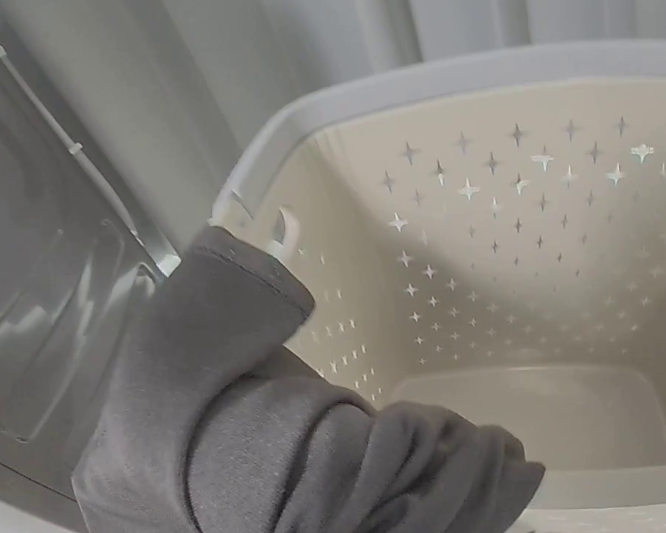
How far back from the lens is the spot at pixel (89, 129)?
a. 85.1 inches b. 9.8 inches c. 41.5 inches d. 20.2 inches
d.
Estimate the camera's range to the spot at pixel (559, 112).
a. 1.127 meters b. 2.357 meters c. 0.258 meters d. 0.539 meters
c.
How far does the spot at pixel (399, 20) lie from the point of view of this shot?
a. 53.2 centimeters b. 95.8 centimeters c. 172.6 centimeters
a.
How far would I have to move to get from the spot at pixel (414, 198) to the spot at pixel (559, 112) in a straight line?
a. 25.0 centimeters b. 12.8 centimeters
b.
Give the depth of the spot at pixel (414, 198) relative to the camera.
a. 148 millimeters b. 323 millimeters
b.
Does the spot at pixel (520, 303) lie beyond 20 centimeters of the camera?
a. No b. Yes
b.
